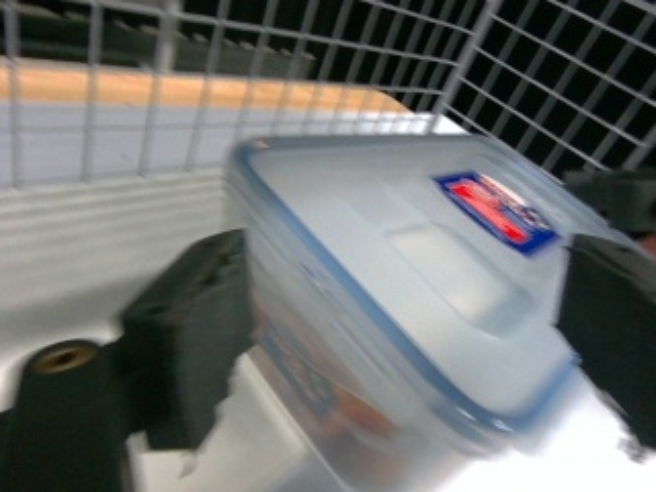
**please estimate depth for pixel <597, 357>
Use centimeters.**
About 8.0 centimeters.

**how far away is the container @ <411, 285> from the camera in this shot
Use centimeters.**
Around 12.7 centimeters.

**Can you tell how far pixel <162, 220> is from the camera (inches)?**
The depth is 8.4 inches.

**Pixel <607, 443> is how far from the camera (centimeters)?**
Looks like 21.9 centimeters.

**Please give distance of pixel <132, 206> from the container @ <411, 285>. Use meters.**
My estimate is 0.146 meters.

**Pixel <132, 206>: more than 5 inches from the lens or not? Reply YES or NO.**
YES

